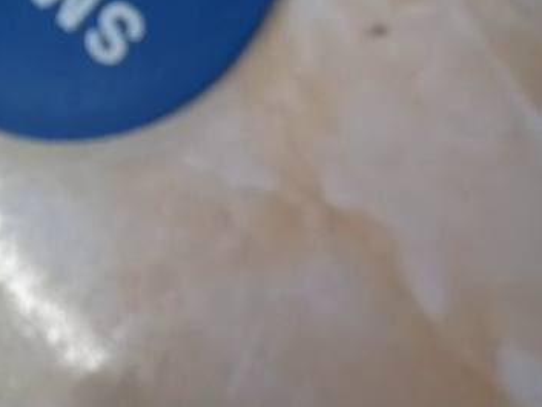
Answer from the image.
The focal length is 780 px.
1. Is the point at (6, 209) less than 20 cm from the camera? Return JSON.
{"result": true}
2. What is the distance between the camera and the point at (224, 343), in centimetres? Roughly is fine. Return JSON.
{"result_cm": 9}
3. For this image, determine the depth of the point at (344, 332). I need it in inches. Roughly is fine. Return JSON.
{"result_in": 3}
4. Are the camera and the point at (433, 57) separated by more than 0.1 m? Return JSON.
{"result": false}
